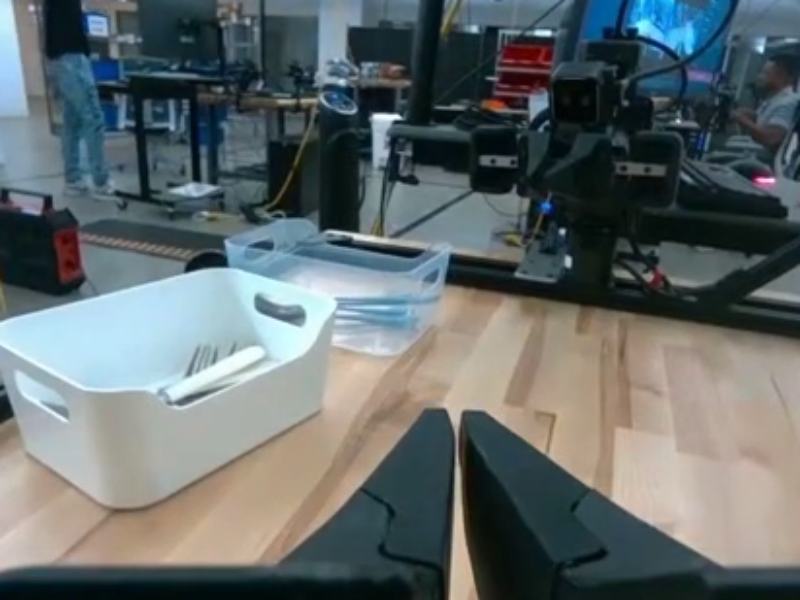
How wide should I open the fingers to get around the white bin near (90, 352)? 193 millimetres
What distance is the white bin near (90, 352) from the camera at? 438 millimetres
